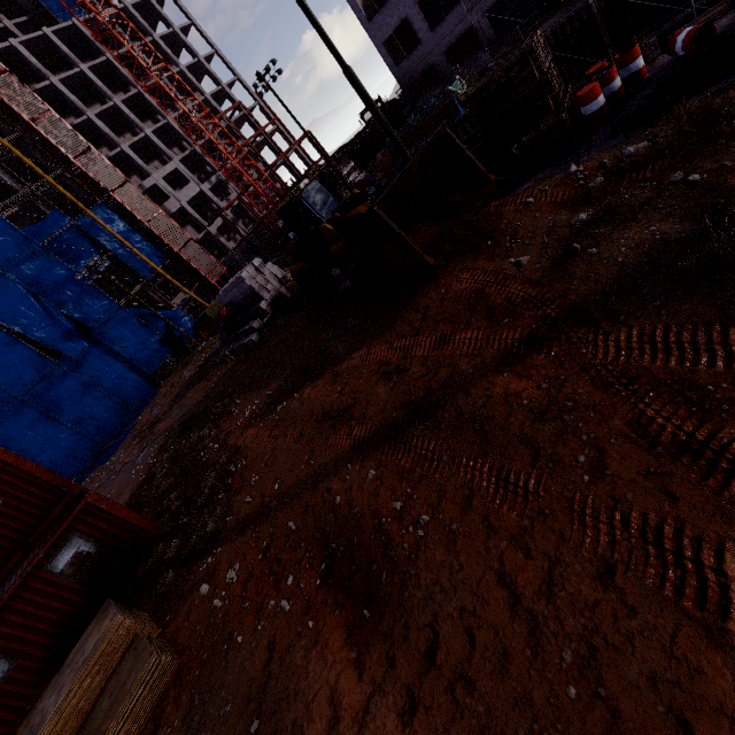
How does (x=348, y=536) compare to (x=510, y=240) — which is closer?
(x=348, y=536)

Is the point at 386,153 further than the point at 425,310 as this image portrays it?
Yes

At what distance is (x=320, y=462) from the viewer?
847 centimetres

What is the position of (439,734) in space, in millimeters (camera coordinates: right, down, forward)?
(734, 3754, 3760)

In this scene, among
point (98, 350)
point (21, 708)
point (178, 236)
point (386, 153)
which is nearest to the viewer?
point (21, 708)

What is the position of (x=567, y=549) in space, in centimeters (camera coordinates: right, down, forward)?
(221, 201, 406)

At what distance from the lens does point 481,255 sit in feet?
32.2

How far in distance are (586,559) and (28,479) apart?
15.5m

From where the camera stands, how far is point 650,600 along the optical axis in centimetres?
336

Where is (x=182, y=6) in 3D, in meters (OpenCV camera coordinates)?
(-25.68, -50.00, 50.88)

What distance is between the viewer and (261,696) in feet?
17.7

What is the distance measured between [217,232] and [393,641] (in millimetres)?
53035

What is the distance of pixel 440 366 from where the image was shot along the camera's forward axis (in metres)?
7.55

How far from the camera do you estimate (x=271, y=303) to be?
22.6 meters

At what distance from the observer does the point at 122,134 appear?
46.7 metres

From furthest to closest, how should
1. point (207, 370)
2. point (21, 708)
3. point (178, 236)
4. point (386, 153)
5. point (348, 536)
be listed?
point (178, 236) → point (386, 153) → point (207, 370) → point (21, 708) → point (348, 536)

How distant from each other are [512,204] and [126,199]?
43823 mm

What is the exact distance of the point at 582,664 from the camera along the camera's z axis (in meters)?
3.39

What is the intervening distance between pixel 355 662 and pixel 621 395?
4.95 metres

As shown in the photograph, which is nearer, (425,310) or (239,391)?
(425,310)

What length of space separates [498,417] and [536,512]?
5.23 feet

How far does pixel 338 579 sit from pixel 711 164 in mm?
9535

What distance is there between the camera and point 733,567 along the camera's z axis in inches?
123
